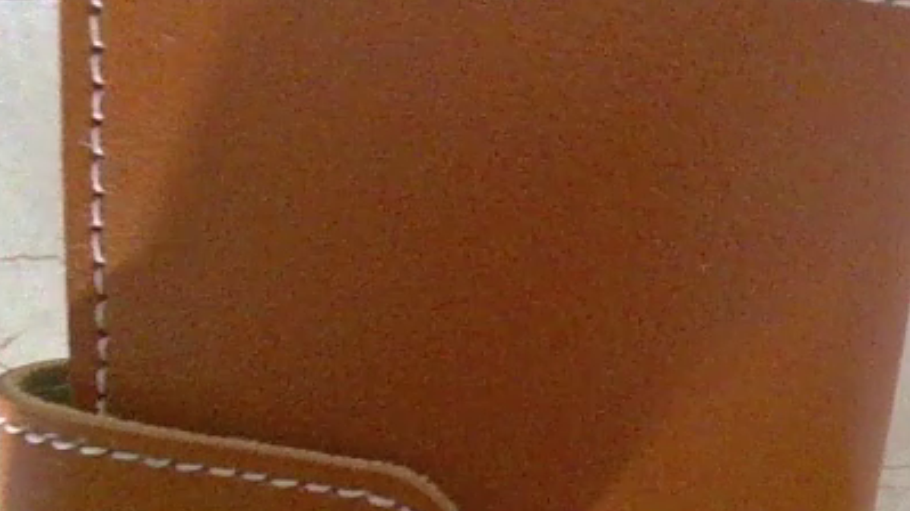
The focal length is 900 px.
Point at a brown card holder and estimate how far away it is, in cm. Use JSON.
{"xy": [491, 249], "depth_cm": 7.2}
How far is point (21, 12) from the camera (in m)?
0.084
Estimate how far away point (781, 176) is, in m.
0.072
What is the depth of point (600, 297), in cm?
7.3
